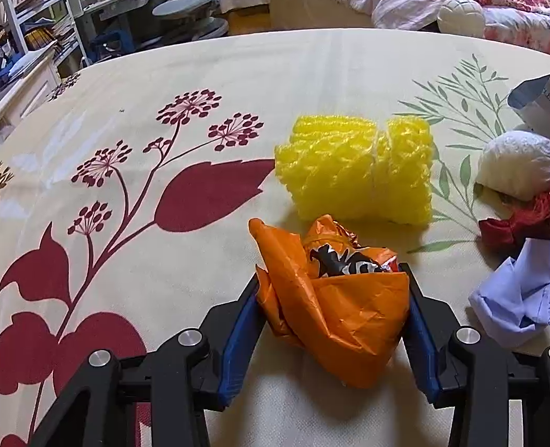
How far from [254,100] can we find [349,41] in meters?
0.143

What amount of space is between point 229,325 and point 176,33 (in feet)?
8.454

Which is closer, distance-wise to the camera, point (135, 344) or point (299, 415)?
point (299, 415)

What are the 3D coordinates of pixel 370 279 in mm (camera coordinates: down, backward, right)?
(17, -91, 28)

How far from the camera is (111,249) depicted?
16.9 cm

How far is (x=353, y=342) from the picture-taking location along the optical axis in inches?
3.34

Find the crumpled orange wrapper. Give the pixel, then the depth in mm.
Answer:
(335, 305), 90 mm

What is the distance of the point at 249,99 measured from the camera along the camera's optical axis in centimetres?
24.1

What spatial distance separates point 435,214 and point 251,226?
95 mm

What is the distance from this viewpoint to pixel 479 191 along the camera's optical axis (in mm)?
151

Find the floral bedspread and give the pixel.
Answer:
[117, 137]

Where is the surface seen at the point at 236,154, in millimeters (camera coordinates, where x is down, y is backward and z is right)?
(-43, -200, -25)

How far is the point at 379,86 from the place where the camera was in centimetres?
22.8

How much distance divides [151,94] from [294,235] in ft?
0.818

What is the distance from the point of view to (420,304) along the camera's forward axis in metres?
0.088

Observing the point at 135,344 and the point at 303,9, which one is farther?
the point at 303,9

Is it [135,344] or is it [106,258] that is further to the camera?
[106,258]

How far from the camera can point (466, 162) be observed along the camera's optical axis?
16.5 centimetres

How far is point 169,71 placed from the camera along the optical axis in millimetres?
309
